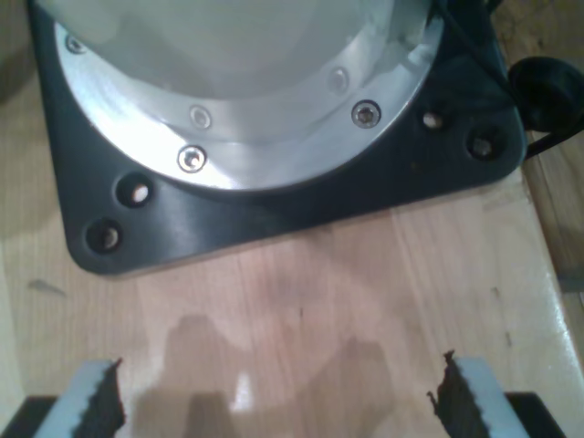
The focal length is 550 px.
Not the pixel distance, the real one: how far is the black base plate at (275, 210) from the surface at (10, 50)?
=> 11.1 cm
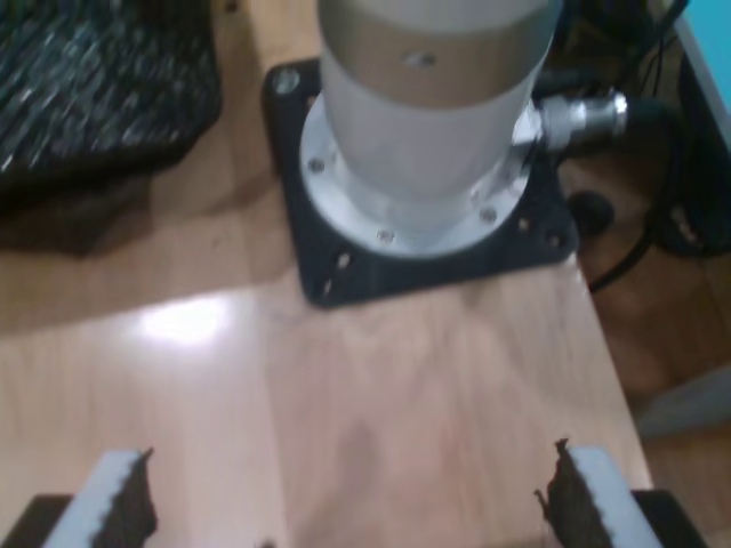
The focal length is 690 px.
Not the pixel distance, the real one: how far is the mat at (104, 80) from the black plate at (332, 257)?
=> 13.5 cm
